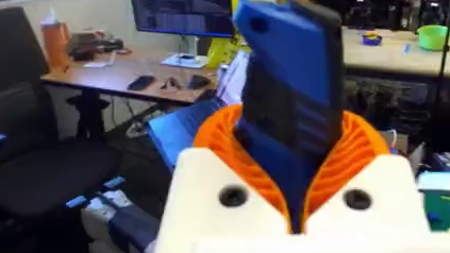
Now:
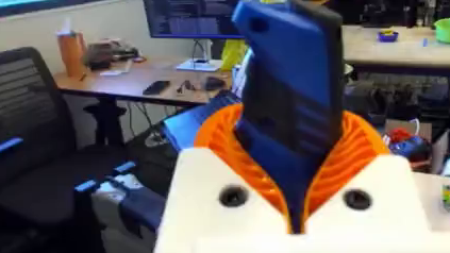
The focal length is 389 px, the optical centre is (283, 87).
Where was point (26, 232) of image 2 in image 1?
[3, 220]
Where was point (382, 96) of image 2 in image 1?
[363, 96]
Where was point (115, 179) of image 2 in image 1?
[104, 195]
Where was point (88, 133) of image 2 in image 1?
[70, 124]
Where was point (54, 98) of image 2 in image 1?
[36, 88]
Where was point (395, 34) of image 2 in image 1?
[379, 38]
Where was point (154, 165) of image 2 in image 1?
[135, 155]
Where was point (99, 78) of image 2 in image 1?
[83, 69]
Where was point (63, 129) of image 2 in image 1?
[44, 119]
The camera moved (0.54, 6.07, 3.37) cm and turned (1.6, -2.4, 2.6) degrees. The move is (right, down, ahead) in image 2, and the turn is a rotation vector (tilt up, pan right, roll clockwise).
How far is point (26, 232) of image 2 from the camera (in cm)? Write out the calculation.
Same point in image 1: (3, 220)
Lens distortion: small
Without the rotation = (3, 220) rotated by (-1.6, 2.4, -2.6) degrees = (31, 240)
Disparity in y = 240 − 232 = 8 px, too small to triangulate
Depth by eye ≈ 211.1 cm
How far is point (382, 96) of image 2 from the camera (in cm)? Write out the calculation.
Same point in image 1: (363, 96)
Lens distortion: small
Without the rotation = (363, 96) rotated by (-1.6, 2.4, -2.6) degrees = (381, 103)
Disparity in y = 103 − 96 = 7 px, too small to triangulate
Depth by eye ≈ 282.7 cm
